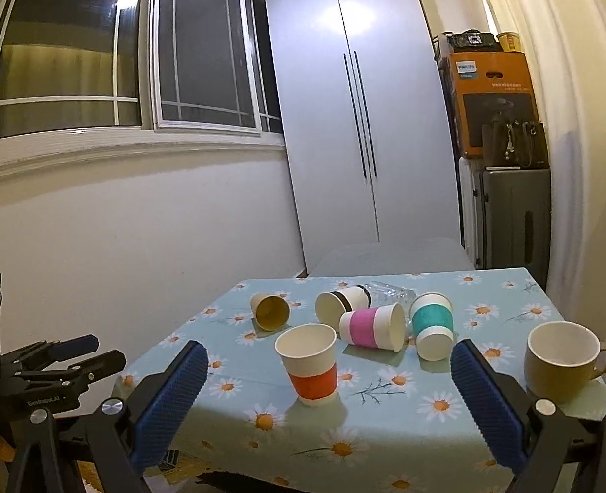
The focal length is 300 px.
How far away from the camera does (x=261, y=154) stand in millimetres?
1630

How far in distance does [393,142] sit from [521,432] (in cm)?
173.7

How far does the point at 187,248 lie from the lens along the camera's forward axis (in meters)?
1.092

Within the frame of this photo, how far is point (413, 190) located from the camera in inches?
64.43

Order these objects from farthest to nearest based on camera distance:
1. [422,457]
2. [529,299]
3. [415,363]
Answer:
[529,299] > [415,363] > [422,457]

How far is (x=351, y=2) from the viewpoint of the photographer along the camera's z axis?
1.419 meters

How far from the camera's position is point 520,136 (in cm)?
96.6

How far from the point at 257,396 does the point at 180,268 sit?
0.773 meters

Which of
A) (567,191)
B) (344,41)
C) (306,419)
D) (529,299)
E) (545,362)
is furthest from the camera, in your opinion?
(344,41)

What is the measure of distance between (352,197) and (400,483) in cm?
163.3

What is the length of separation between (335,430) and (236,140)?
135.5 centimetres

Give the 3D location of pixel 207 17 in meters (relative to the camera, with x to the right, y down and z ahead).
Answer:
(-0.528, -1.202, 1.193)

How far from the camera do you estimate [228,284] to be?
1302 mm

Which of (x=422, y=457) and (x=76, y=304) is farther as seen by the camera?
(x=76, y=304)

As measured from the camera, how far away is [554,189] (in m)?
0.881

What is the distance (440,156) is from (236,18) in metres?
1.474

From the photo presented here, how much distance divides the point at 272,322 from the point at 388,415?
323 mm

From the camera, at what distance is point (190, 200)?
111.7 cm

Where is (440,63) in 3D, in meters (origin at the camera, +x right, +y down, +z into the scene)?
(0.730, -1.021, 1.318)

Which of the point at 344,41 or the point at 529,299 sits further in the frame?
the point at 344,41

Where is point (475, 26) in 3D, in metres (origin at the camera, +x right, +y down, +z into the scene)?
(1.042, -1.415, 1.294)

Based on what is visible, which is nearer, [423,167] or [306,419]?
[306,419]

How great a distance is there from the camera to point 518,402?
0.064 meters
